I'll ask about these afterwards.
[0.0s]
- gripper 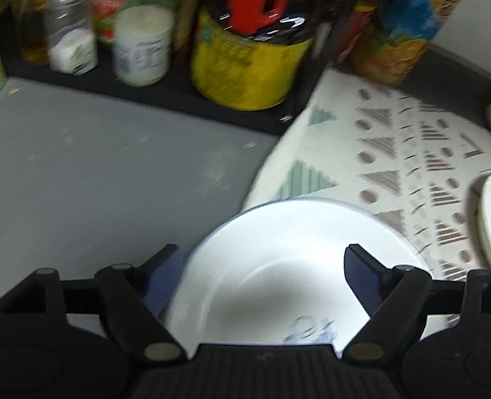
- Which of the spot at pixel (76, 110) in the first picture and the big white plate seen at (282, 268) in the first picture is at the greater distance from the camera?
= spot at pixel (76, 110) in the first picture
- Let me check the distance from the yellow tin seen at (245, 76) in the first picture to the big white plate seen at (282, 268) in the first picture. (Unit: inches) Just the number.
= 5.9
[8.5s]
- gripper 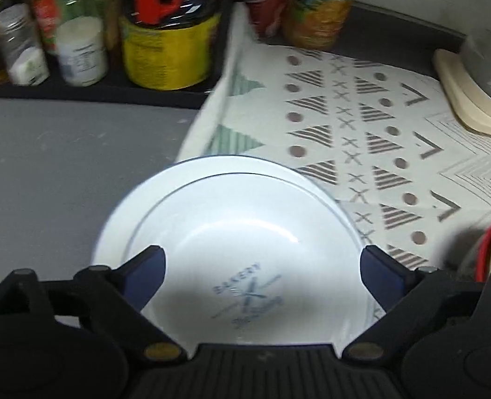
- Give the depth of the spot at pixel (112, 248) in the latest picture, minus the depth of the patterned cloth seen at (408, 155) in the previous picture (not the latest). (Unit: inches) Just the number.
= -4.8
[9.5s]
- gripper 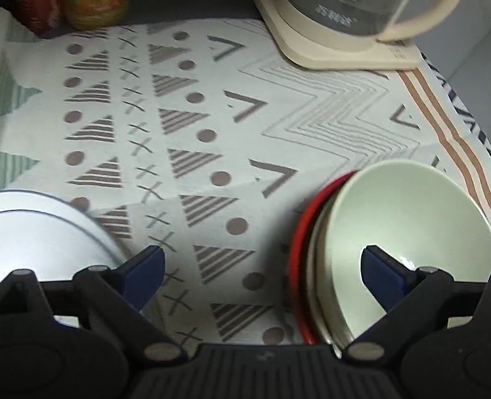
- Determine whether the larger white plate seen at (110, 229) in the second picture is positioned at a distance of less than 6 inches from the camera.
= no
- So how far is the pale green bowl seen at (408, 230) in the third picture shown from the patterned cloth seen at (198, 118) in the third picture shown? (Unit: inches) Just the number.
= 8.1
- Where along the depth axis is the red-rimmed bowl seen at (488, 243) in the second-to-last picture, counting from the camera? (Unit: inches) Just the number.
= 8.8
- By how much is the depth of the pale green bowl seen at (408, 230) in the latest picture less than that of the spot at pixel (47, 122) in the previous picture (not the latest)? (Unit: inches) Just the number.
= 3.7
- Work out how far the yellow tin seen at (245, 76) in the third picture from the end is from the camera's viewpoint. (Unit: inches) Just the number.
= 10.4
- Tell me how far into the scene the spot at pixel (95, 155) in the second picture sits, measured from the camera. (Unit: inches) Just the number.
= 12.3
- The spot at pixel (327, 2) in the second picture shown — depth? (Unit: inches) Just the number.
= 13.8
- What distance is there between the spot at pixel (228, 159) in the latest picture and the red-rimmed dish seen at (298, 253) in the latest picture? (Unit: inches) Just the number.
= 5.3
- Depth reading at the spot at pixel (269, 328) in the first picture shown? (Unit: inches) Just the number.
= 9.1
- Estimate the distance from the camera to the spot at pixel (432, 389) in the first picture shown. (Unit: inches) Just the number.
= 1.9
